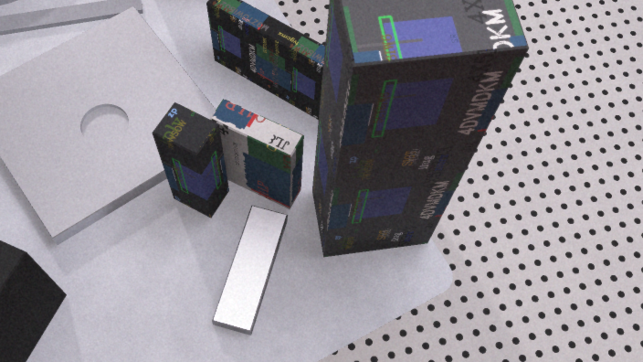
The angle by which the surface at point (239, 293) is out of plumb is 90 degrees.
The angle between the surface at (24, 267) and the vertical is 0 degrees.
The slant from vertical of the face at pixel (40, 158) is 90 degrees.
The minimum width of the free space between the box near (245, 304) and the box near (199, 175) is 0.7in.
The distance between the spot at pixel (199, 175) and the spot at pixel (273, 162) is 1.6in.
